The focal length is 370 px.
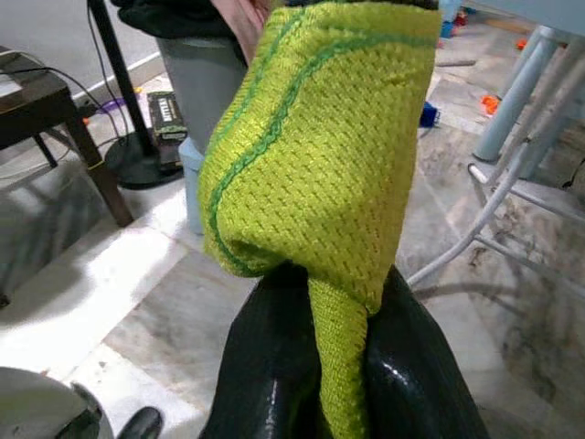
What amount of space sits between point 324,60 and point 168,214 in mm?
1128

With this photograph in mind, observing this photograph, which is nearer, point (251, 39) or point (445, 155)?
point (251, 39)

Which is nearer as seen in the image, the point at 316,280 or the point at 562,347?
the point at 316,280

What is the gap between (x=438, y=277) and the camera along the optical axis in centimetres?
100.8

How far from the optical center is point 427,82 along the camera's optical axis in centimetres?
6.4

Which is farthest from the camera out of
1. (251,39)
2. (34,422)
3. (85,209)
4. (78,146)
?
(85,209)

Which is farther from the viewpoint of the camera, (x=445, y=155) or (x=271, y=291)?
(x=445, y=155)

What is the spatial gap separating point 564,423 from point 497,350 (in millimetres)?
181

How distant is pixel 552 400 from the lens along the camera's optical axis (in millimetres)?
838

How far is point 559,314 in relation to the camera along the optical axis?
37.15 inches

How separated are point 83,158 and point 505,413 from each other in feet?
3.748

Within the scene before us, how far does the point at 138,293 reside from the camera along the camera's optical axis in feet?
3.139

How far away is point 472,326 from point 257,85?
3.331ft

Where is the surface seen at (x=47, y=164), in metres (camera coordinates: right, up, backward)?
(-0.836, 0.168, -1.260)

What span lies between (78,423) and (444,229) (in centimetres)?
99.3

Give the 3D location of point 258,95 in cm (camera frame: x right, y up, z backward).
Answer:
(-0.6, 2.1, -6.6)

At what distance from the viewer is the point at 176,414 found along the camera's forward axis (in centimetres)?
78.0

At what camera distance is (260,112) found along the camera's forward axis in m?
0.064

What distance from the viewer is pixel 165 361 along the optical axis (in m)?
0.850

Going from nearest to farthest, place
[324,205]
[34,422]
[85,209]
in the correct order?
[324,205], [34,422], [85,209]

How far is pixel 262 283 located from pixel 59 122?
3.108 feet

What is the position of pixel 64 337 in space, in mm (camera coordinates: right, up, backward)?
(-546, -294, -884)

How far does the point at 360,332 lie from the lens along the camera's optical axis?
0.193 feet
